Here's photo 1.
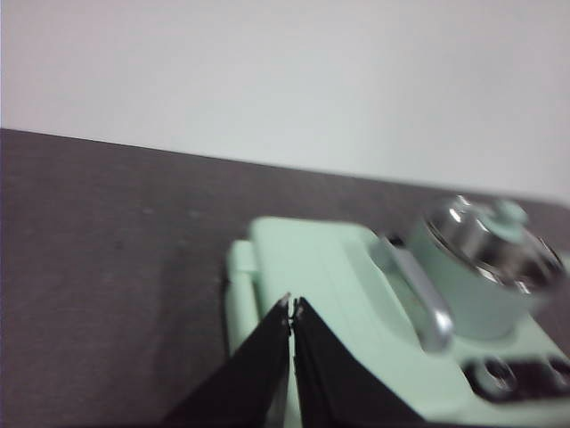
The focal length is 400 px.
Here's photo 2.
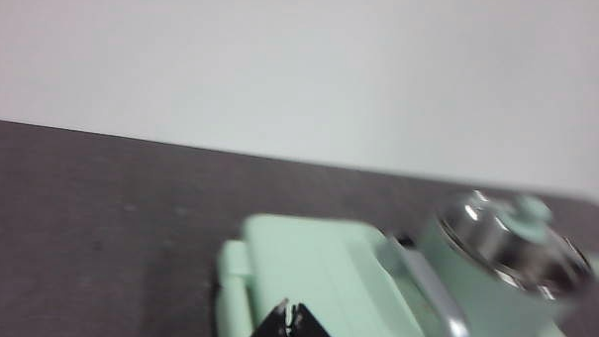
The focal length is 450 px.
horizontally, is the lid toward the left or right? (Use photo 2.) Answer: Right.
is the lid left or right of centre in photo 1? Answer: Right.
